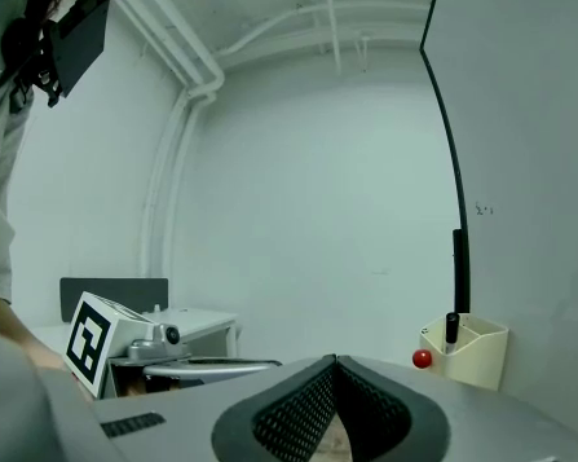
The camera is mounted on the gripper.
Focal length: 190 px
The distance from the camera to the marker near (451,329) is 17 centimetres.
Taking depth into account, the marker near (451,329) and the point at (290,161) are 167 centimetres apart.
In this image, the depth of the point at (347,335) is roughly 126 centimetres.
The actual distance between the point at (479,219) and the point at (499,379) is close to 27 centimetres.
